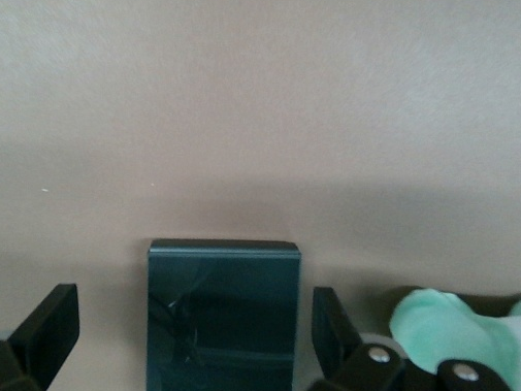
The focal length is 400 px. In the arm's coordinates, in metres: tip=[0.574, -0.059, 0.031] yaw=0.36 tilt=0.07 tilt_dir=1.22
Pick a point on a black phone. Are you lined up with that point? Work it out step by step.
Black phone: at (223, 316)
Spot straight below the gripper: (199, 276)
Gap right in the picture ≈ 0.011 m
Gap up in the picture ≈ -0.021 m
Picture right, in the arm's axes = (cos(yaw), sin(yaw)) = (cos(0.36), sin(0.36)) = (0.936, 0.352)
Picture up, in the arm's axes = (-sin(yaw), cos(yaw)) = (-0.352, 0.936)
Move = gap right × picture right + gap up × picture up = 0.011 × (0.936, 0.352) + (-0.021) × (-0.352, 0.936) = (0.018, -0.016) m
Goal = tip + move = (0.574, -0.059) + (0.018, -0.016) = (0.592, -0.075) m
Distance to move = √(0.018² + (-0.016)²) = 0.024 m
Lined up (within 0.02 m)? 0.024 ≥ 0.02, so no
